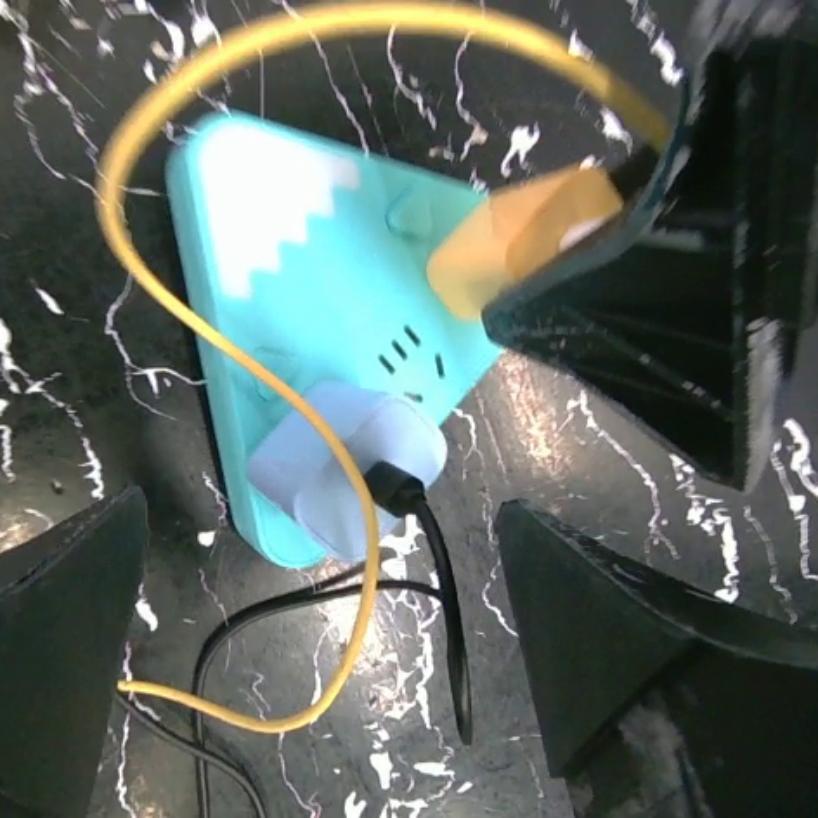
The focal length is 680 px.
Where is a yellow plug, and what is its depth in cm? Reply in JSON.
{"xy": [538, 217], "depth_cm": 19.0}
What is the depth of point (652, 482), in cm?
27.9
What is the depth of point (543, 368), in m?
0.266
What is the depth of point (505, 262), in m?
0.199
